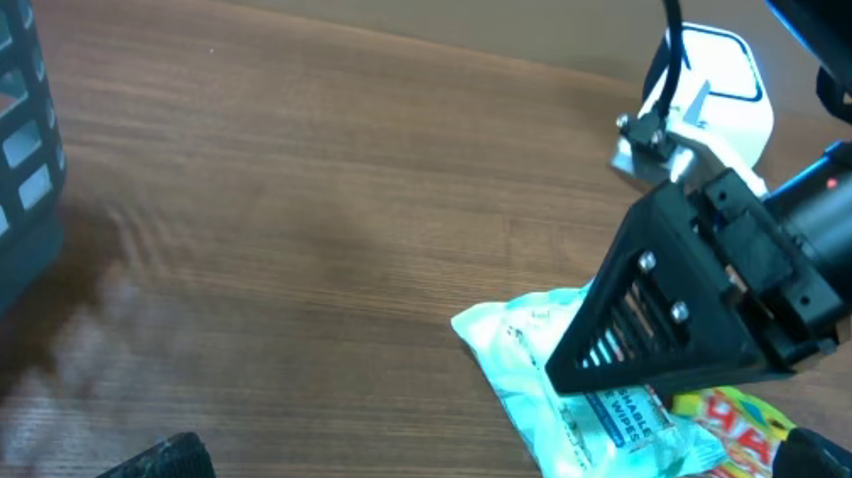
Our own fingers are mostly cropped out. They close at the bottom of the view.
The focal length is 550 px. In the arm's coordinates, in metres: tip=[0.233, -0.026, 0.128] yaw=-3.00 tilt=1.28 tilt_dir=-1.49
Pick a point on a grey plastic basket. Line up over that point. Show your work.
Grey plastic basket: at (9, 154)
Where the gripper would land: below the picture
Gap right in the picture ≈ -0.184 m
Gap up in the picture ≈ 0.141 m
Picture right, in the arm's axes = (cos(yaw), sin(yaw)) = (cos(-3.00), sin(-3.00)) = (-0.990, -0.141)
Picture up, in the arm's axes = (-sin(yaw), cos(yaw)) = (0.141, -0.990)
Move = gap right × picture right + gap up × picture up = -0.184 × (-0.990, -0.141) + 0.141 × (0.141, -0.990) = (0.202, -0.114) m
Goal = tip + move = (0.233, -0.026) + (0.202, -0.114) = (0.435, -0.140) m
Length of the move = √(0.202² + (-0.114)²) = 0.232 m
Lined up before the move (within 0.02 m)? 0.232 ≥ 0.02, so no
